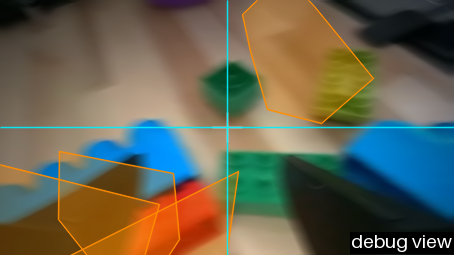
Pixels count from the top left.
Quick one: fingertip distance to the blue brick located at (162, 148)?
Approximately 0.054 metres.
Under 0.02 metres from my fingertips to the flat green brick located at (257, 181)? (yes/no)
No.
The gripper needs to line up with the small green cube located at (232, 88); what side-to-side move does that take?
Right 0.020 metres.
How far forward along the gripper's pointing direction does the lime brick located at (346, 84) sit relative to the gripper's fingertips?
Approximately 0.084 metres.
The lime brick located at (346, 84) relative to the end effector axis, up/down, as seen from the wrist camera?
Up 0.016 metres.
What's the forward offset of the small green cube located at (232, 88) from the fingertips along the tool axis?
Approximately 0.098 metres.
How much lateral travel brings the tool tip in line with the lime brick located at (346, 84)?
Right 0.094 metres.
